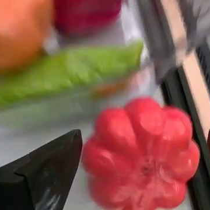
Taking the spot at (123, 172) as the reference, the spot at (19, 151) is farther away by 7.5 centimetres.
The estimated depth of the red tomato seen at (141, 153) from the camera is 9.9 centimetres.
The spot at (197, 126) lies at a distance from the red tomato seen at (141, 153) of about 8.6 centimetres.
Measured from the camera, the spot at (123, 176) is 9.9 centimetres away.
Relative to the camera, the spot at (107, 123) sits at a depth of 10.5 centimetres.
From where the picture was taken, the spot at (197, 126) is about 15.8 centimetres away.
